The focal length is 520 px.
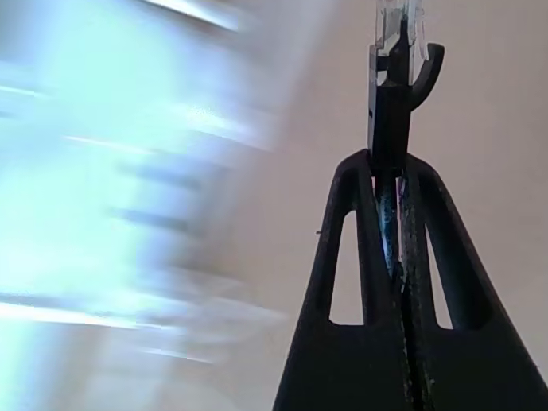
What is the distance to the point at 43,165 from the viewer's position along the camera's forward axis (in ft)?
1.331

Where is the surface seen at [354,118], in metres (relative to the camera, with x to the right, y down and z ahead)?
(0.045, -0.048, 0.282)

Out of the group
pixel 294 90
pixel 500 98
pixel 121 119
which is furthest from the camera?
pixel 121 119

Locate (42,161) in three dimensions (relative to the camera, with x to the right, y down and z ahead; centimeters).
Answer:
(-16.8, -3.2, 40.3)

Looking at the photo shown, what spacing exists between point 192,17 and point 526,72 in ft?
0.705

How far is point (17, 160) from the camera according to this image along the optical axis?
392 mm

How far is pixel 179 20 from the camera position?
34.8cm

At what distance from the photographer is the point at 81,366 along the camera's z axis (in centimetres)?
46.2

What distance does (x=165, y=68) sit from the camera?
0.355 m

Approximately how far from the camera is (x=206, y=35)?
340mm

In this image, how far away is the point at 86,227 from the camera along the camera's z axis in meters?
0.408

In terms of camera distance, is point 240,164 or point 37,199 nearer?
point 240,164

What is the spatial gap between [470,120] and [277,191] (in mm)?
127

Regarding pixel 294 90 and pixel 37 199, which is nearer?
pixel 294 90

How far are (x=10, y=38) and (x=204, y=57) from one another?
121 mm

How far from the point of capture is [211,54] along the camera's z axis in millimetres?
339

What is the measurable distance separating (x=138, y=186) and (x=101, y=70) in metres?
0.084

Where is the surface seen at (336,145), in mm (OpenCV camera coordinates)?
(36, -34, 290)

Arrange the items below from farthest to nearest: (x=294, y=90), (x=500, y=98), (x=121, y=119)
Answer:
(x=121, y=119)
(x=294, y=90)
(x=500, y=98)

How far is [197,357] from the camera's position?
1.236 feet

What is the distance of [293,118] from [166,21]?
0.380 ft

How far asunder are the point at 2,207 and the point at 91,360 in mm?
145

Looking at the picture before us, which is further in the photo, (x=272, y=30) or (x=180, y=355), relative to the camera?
(x=180, y=355)
